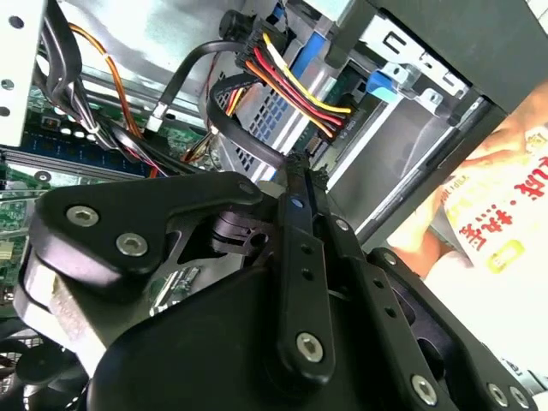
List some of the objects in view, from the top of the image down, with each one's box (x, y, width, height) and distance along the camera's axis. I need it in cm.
1. orange cable: [69, 23, 73, 116], 24.2 cm
2. multicolored wire bundle: [246, 33, 105, 105], 15.8 cm

